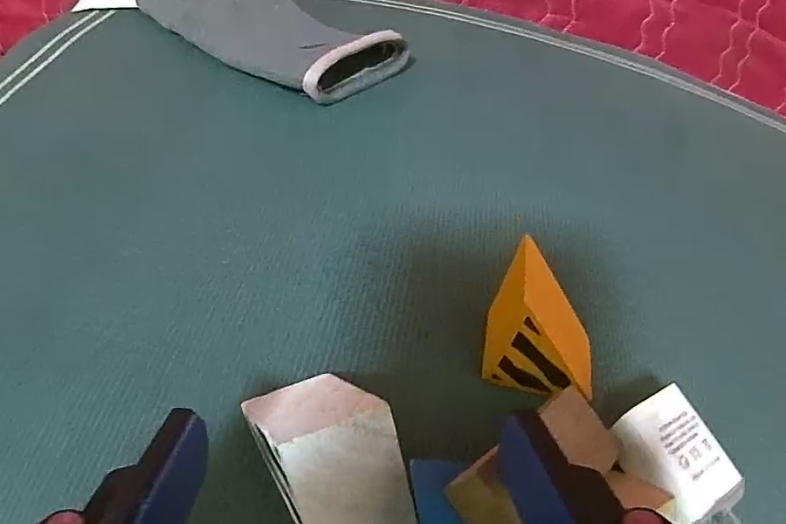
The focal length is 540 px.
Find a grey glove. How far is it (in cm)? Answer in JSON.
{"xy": [266, 28], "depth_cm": 29.5}
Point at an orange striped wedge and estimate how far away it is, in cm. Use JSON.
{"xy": [534, 334], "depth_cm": 14.9}
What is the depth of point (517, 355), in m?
0.157
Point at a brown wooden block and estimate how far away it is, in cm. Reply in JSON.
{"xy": [572, 428], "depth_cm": 14.0}
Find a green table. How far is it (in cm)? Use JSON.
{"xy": [91, 272], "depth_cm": 18.1}
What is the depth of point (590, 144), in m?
0.288
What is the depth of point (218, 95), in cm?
27.1
